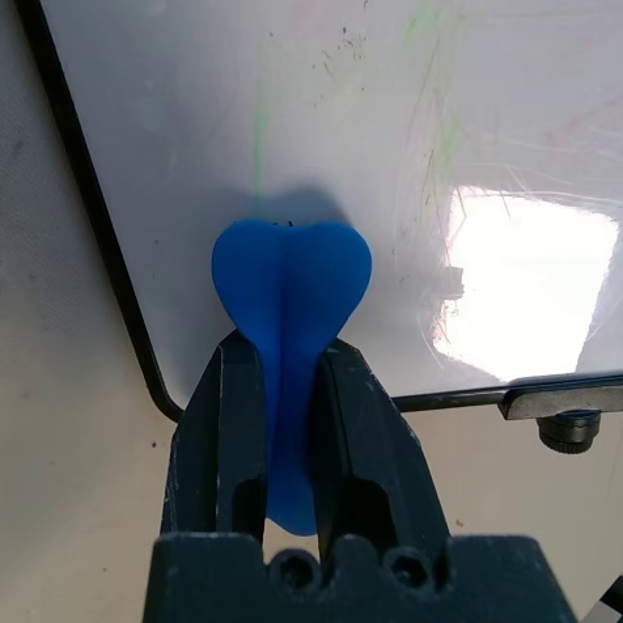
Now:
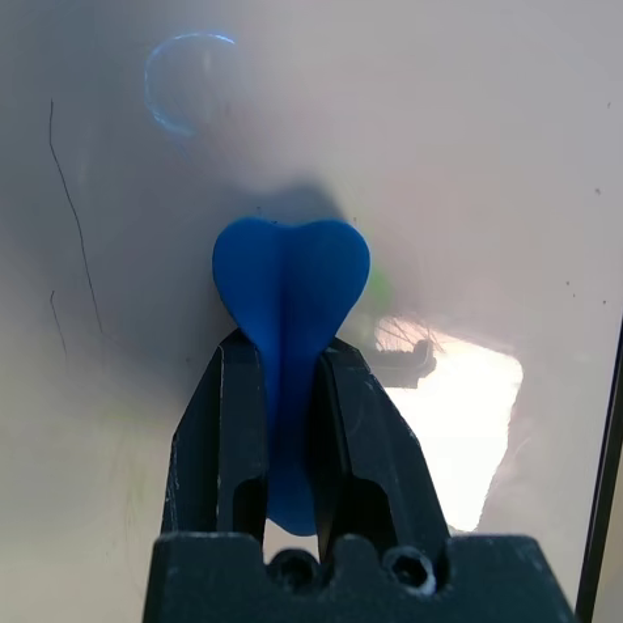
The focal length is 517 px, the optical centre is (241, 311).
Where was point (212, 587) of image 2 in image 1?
on the gripper
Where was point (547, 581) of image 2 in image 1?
on the gripper
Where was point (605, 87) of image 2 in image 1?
out of view
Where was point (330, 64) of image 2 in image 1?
out of view
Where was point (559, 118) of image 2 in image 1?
out of view
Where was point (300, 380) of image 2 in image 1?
moved
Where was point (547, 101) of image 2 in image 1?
out of view
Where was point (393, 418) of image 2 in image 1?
on the gripper
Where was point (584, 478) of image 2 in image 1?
out of view
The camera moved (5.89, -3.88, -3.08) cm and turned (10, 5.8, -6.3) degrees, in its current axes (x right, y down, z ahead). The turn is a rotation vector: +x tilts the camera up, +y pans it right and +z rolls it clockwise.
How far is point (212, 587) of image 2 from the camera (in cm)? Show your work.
Match in image 1: it moves with the camera, so can't triangulate
Depth: about 5.7 cm
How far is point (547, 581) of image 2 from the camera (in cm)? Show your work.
Match in image 1: it moves with the camera, so can't triangulate
Depth: about 6.0 cm
